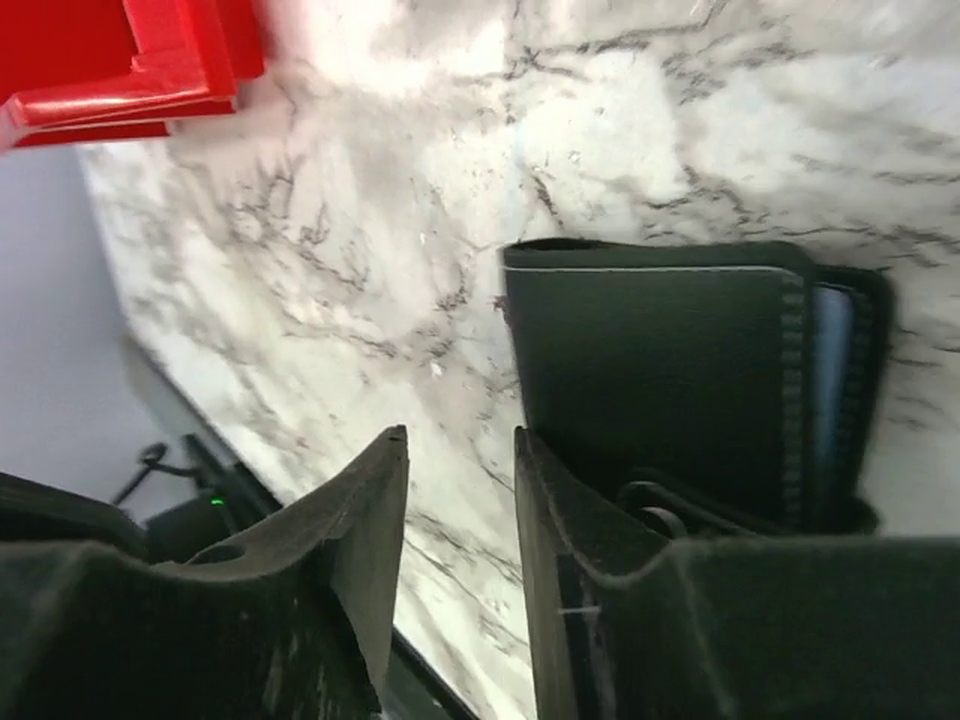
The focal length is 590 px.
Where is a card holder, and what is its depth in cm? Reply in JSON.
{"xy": [668, 359], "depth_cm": 10.4}
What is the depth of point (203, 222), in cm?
32.3
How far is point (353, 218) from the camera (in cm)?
20.8
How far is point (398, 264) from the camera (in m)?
0.20
